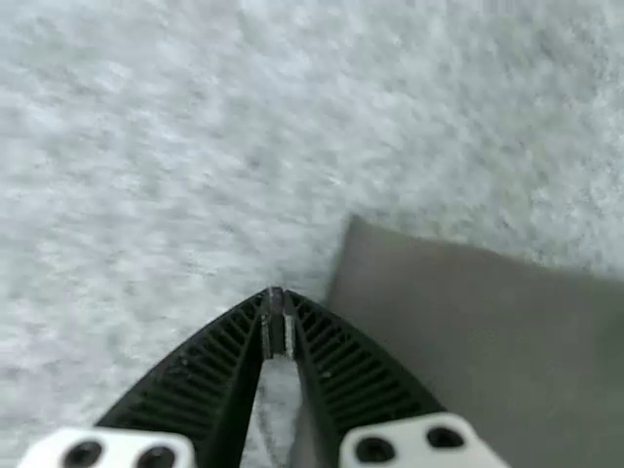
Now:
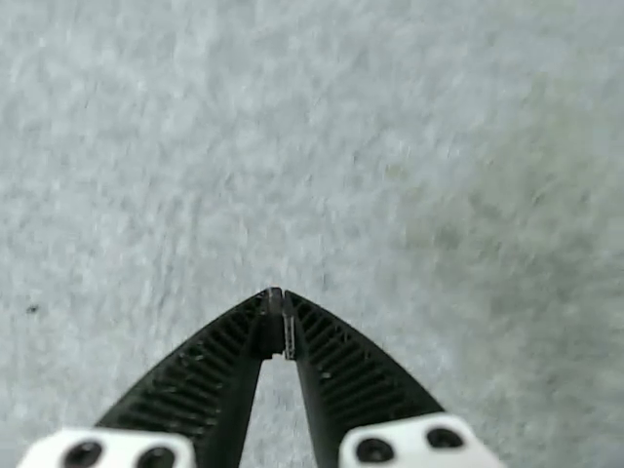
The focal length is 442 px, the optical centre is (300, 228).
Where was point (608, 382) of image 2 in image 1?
out of view
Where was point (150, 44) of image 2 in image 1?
out of view
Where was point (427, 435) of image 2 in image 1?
on the gripper
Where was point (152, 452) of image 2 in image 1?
on the gripper
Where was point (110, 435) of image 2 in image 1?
on the gripper
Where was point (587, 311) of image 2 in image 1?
out of view
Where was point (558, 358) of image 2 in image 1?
out of view
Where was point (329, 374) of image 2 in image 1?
on the gripper
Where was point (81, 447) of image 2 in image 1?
on the gripper
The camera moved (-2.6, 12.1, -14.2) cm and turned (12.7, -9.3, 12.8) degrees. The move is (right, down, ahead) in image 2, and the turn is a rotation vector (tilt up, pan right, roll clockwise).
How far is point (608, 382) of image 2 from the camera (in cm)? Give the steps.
Same point in image 1: out of view, so can't triangulate
Depth by eye ≈ 23.4 cm
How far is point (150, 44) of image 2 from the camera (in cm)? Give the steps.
Same point in image 1: out of view, so can't triangulate
Depth by eye ≈ 26.5 cm
